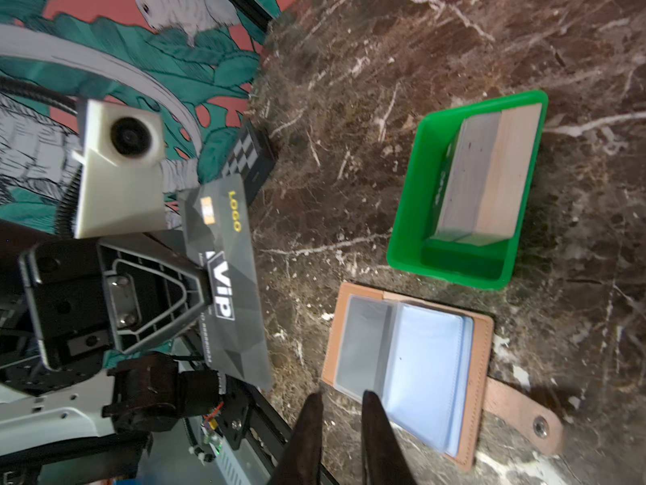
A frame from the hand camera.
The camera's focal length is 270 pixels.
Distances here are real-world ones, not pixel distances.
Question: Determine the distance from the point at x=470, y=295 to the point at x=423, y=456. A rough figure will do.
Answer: They're about 13 centimeters apart.

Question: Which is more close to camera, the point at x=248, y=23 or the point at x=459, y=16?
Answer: Pretty sure it's the point at x=459, y=16.

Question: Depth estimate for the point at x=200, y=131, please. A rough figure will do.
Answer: It's 69 centimeters away.

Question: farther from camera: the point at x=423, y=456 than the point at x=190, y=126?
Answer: no

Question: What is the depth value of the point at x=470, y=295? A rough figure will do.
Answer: 21 centimeters, roughly.

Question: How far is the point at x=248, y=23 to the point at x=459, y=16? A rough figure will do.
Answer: Straight line: 64 centimeters.

